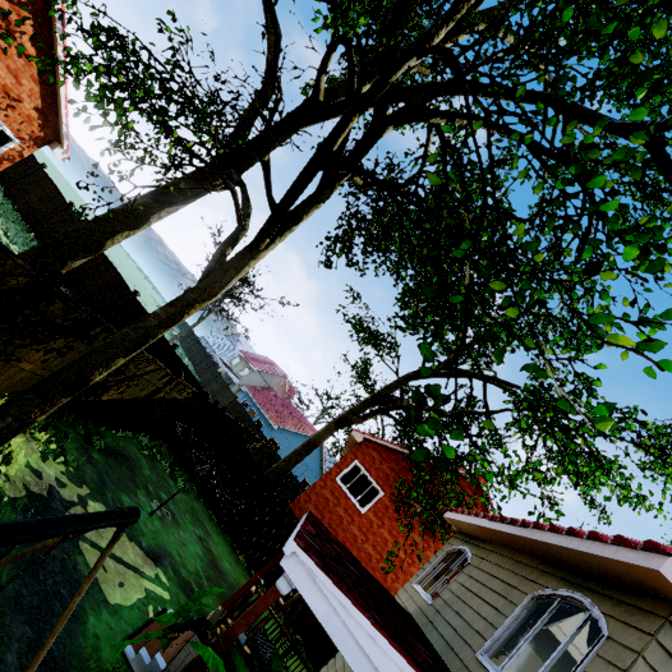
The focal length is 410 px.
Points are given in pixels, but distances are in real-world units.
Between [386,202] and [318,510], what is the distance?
51.7 ft

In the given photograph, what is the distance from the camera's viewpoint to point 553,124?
2.89 metres

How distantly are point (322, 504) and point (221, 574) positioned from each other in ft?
28.1

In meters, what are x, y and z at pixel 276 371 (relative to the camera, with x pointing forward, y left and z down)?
(60.94, 9.21, 5.10)

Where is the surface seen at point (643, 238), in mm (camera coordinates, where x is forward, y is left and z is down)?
(3148, -2236, -729)

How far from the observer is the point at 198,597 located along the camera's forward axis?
14.8 ft

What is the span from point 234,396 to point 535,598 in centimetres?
3588

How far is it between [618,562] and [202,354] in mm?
50998

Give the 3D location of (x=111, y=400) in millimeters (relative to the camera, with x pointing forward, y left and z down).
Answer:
(10374, 5912, 1668)

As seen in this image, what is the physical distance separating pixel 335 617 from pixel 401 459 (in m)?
16.7

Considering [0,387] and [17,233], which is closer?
[0,387]

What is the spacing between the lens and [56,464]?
7.81 metres

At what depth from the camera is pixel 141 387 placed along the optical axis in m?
11.0

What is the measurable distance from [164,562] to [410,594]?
625 cm

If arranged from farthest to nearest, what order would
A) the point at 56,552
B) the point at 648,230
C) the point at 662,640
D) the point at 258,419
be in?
the point at 258,419 → the point at 648,230 → the point at 56,552 → the point at 662,640

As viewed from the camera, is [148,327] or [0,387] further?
[0,387]

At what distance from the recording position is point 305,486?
150ft

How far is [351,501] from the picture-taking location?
66.2ft

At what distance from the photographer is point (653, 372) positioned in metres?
2.06

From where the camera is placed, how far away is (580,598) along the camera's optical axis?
6.22 metres

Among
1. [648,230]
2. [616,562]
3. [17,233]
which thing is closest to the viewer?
[616,562]

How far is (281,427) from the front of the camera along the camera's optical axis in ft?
137

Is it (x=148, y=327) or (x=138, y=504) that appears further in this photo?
(x=138, y=504)
